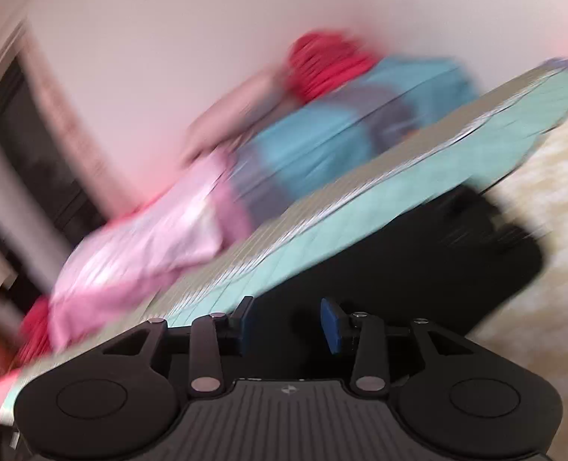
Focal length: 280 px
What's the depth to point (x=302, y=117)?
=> 87.3 centimetres.
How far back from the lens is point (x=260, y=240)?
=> 29.0 centimetres.
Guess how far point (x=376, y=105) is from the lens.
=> 67.8 centimetres.
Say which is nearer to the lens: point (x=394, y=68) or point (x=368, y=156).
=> Point (x=368, y=156).
